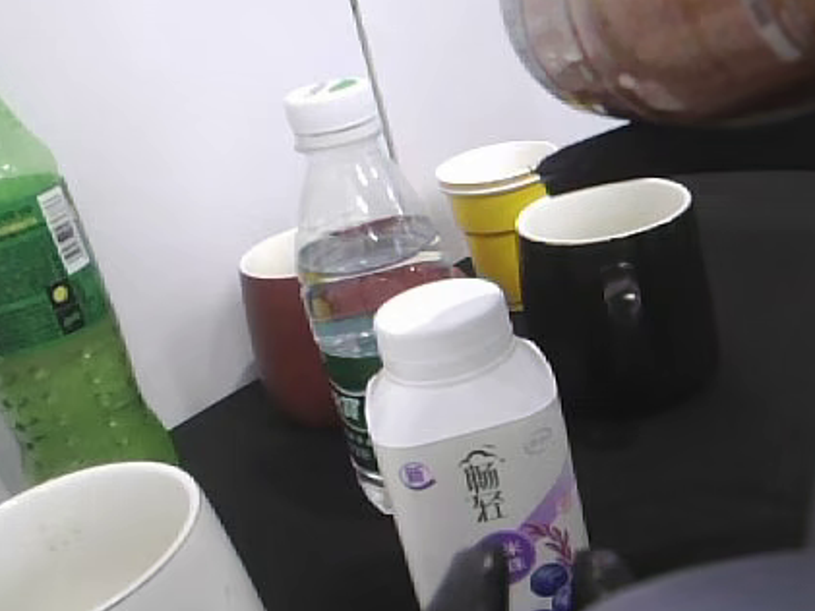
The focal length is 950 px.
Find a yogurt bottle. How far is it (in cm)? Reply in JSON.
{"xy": [477, 472], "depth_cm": 26.0}
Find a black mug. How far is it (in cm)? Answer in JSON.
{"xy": [624, 279], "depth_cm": 38.8}
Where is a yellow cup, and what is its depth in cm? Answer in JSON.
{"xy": [496, 196], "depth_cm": 50.5}
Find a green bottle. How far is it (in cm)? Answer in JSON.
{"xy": [12, 263], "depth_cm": 35.4}
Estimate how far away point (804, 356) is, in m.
0.42
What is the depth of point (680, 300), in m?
0.40
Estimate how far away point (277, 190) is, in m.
0.52
